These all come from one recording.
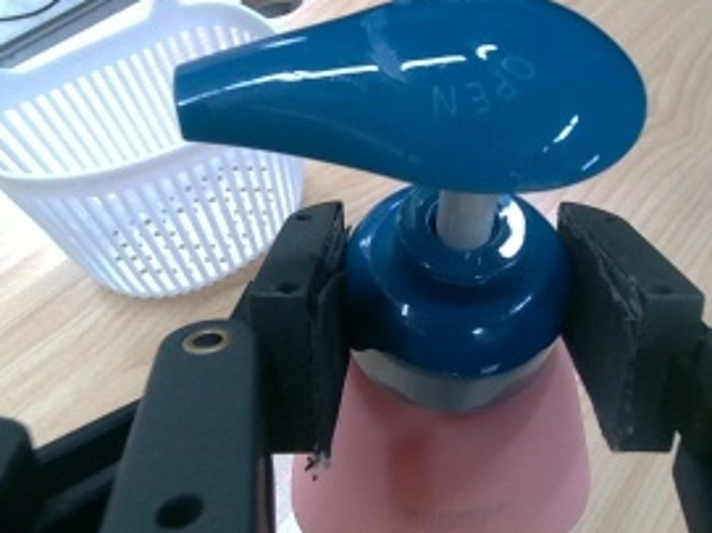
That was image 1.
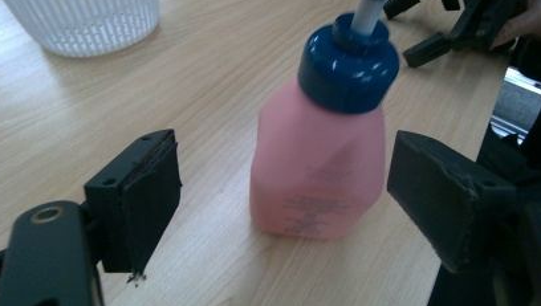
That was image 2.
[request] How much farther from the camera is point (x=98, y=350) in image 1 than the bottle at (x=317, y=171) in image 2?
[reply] 6.3 in
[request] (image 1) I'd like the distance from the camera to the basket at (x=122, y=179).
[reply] 8.9 in
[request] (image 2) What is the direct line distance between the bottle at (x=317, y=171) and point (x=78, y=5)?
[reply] 9.8 in
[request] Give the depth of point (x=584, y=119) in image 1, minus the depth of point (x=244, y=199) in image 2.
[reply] -5.8 in
